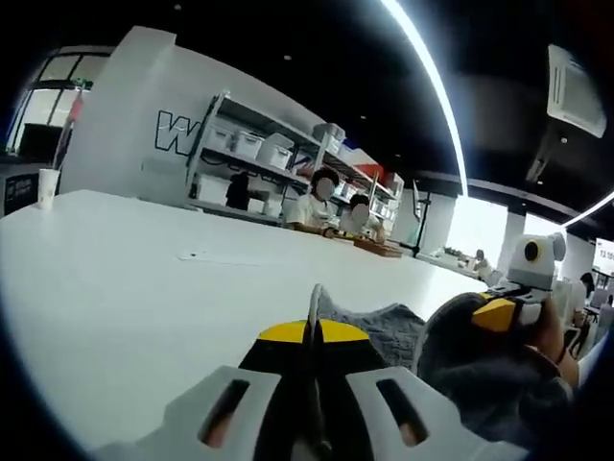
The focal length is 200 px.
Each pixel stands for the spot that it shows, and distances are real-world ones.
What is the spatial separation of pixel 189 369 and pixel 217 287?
0.15 metres

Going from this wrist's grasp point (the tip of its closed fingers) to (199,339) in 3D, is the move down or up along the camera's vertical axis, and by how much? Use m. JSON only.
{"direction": "down", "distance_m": 0.044}

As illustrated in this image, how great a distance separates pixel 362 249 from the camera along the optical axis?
1.30 meters

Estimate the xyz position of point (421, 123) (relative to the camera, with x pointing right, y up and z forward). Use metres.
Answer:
(1.845, 1.768, 2.666)

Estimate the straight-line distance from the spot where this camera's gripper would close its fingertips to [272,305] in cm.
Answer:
14.1

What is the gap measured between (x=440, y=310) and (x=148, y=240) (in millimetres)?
457

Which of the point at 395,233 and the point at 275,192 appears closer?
the point at 275,192

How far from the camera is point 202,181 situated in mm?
1872

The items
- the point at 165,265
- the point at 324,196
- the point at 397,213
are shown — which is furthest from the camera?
the point at 397,213

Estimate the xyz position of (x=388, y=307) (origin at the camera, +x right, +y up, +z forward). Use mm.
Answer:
(115, -115, 269)

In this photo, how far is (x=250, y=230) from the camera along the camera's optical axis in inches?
30.76

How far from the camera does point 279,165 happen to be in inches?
86.80

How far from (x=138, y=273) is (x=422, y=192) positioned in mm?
6375

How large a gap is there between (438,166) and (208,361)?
16.773 ft

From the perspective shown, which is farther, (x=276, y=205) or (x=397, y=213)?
(x=397, y=213)

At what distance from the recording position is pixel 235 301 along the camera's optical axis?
229mm

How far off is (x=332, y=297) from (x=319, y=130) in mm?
2941

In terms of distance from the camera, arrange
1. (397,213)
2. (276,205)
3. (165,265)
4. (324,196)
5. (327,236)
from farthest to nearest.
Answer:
1. (397,213)
2. (276,205)
3. (324,196)
4. (327,236)
5. (165,265)

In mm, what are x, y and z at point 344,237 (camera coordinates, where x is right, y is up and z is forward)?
(256, -58, 1506)

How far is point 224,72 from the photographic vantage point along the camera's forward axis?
1931 millimetres

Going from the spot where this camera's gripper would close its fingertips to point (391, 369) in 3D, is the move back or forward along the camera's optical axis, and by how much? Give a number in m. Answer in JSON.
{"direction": "back", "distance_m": 0.070}

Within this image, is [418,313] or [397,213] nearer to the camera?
[418,313]

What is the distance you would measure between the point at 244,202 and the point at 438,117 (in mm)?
3120

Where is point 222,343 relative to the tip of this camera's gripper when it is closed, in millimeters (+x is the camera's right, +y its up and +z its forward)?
(-75, -49, 21)

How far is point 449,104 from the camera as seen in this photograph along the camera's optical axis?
1559 millimetres

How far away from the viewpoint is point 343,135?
285.8 centimetres

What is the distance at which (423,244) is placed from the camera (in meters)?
5.12
